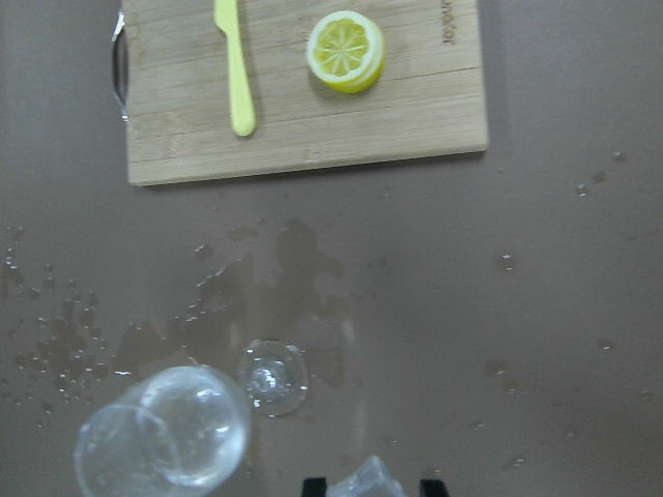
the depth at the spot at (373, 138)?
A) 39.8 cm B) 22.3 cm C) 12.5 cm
A)
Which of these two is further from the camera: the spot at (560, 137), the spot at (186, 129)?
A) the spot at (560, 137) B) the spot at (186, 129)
B)
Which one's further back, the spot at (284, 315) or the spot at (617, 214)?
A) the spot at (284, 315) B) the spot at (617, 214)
A)
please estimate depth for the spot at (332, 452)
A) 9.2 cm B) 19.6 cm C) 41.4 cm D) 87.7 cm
C)
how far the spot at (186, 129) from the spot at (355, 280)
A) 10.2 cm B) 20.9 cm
B)
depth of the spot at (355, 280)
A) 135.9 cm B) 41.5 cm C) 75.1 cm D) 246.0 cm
B)
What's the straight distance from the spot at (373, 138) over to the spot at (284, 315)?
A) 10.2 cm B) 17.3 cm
B)
